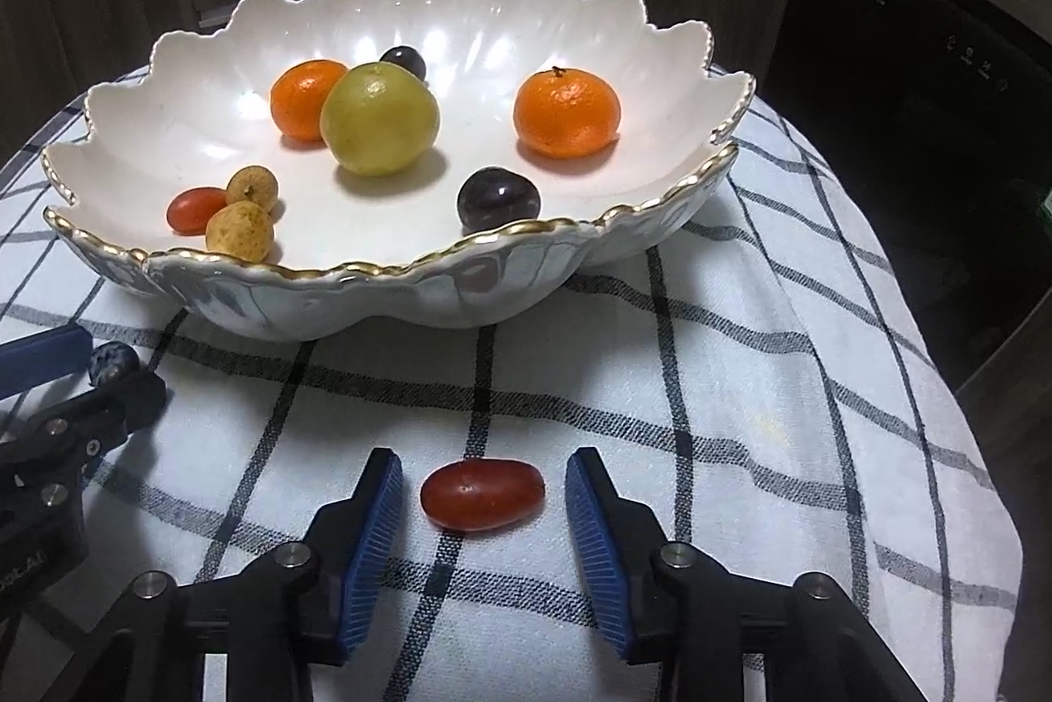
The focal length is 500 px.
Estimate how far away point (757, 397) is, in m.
0.14
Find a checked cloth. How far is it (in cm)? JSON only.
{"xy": [755, 388], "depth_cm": 13.9}
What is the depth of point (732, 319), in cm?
15.8
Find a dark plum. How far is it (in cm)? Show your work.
Pixel: (496, 199)
Endpoints: (457, 206), (535, 186)
Apparent size = sqrt((535 - 457)^2 + (206 - 186)^2) = 81 px
Physical size: about 2.7 cm
Distance from the camera = focal length * physical size / apparent size = 500 * 2.7 / 81 = 16.7 cm
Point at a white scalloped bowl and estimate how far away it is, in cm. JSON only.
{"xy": [357, 246], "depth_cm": 17.4}
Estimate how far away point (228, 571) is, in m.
0.11
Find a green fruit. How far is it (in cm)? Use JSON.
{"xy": [380, 119], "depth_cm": 16.9}
